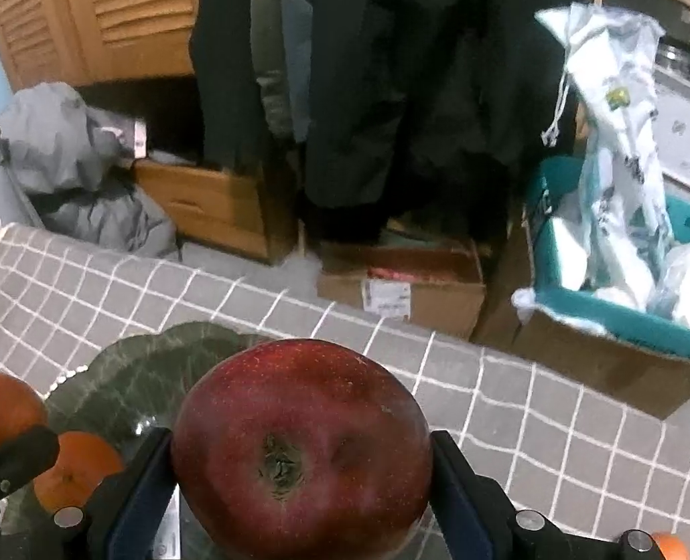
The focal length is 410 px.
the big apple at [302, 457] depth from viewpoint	8.2 centimeters
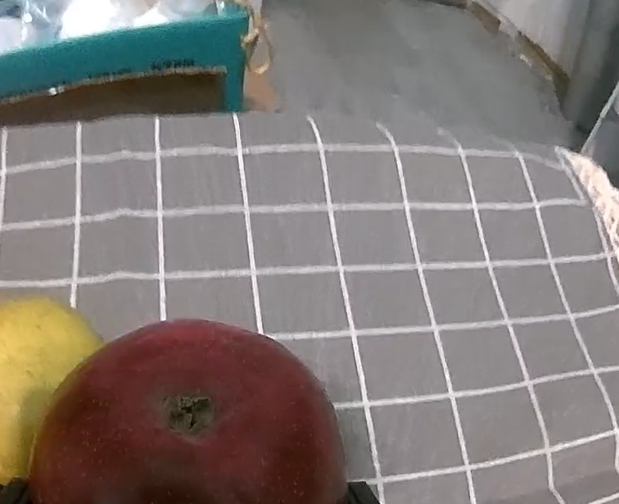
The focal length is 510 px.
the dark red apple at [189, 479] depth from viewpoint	7.3 centimeters
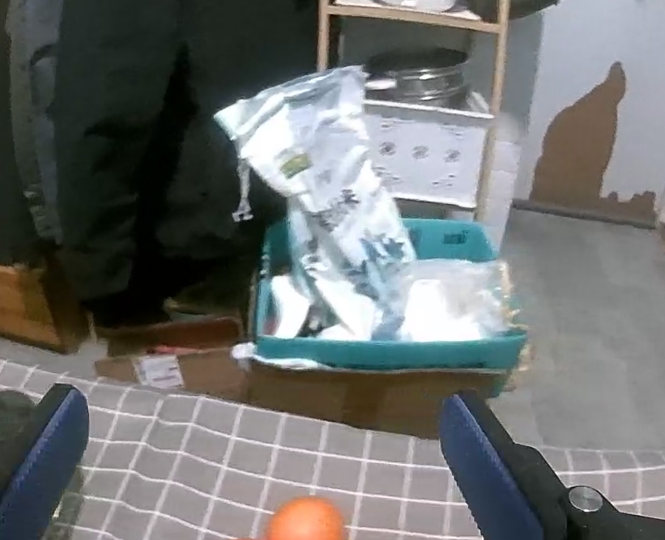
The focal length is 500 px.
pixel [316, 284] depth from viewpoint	66.1 centimeters
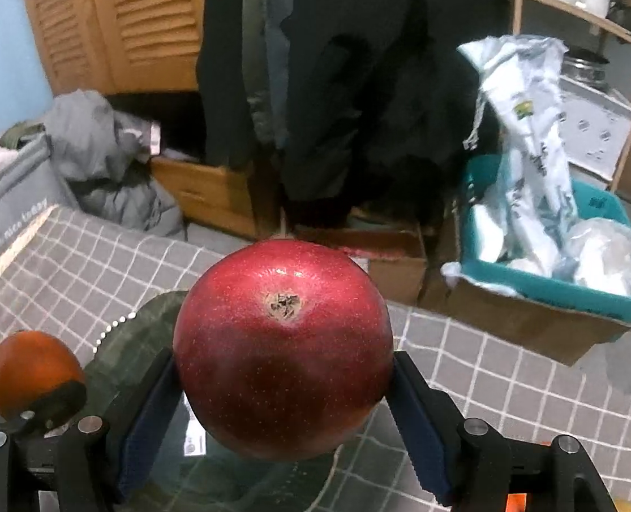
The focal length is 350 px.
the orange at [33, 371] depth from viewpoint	13.0 centimeters
